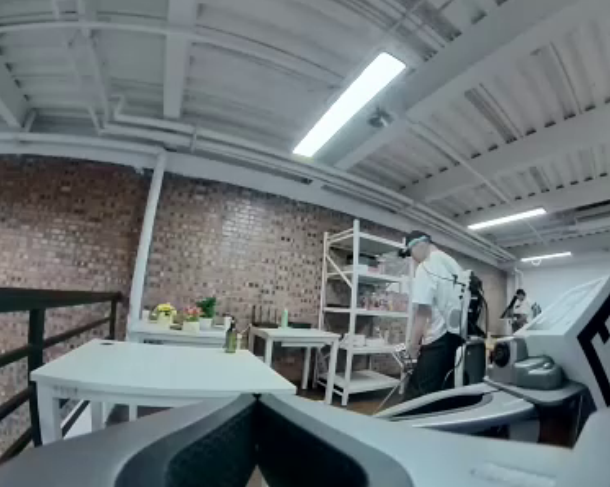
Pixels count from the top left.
Depth to point [331, 314], please. No need to be exact.
Answer: About 3.0 meters.
Using depth, how far is point [223, 107] from point [298, 156]? No need to be exact.
Answer: They're about 0.9 meters apart.
Find the distance between point [35, 249] and the camera. No need to be exact.
Answer: Estimated at 1.5 meters.
Given point [100, 273] and point [383, 388], return the one closer to the camera.
Answer: Point [100, 273], it seems.
How far away does point [298, 156] sit from the point where this was shot? No need to be exact.
Answer: It's about 2.6 meters away.
Could you estimate how far point [223, 107] is from the camera? No need to be exact.
Answer: I'd say 2.2 meters.
From point [100, 273], how far is point [331, 314]? No need to be exact.
Answer: Estimated: 2.6 meters.
Say the depth of point [380, 250]. No need to be exact.
Answer: About 3.2 meters.
